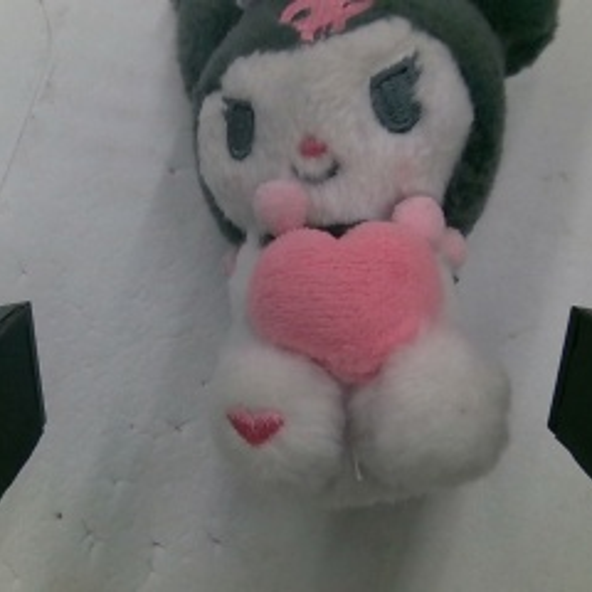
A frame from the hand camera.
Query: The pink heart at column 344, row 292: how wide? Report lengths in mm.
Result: 26 mm or so.
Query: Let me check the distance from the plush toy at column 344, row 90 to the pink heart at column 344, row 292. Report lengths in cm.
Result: roughly 3.5 cm
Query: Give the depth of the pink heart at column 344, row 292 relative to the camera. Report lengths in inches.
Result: Looks like 3.1 in.
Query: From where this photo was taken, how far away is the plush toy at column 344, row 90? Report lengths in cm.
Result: 8.7 cm or so.
